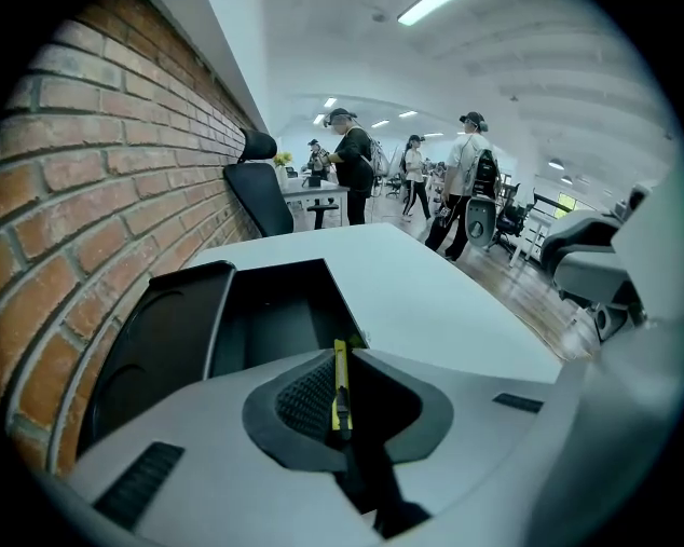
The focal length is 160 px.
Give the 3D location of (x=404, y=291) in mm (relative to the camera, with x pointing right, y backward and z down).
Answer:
(104, -262, 31)

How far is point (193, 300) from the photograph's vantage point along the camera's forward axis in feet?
0.46

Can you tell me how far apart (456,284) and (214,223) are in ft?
2.57

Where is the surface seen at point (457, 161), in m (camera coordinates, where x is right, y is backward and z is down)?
(1.162, -1.233, -1.123)

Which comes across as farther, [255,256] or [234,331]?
[255,256]

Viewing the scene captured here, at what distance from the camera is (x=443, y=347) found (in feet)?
0.57

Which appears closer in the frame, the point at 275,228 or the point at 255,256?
the point at 255,256

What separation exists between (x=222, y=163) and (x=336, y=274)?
83.7 centimetres

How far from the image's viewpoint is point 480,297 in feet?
0.78

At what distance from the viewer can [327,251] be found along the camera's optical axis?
1.231ft

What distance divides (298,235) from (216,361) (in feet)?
1.31

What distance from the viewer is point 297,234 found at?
1.523 feet

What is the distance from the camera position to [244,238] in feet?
2.88

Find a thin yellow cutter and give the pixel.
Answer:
(341, 387)

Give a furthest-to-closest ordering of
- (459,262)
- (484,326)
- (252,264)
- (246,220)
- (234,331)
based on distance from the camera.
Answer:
(459,262)
(246,220)
(252,264)
(484,326)
(234,331)

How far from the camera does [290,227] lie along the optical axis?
1.23 metres

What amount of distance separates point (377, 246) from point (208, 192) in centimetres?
64.5

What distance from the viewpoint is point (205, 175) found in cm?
44.9
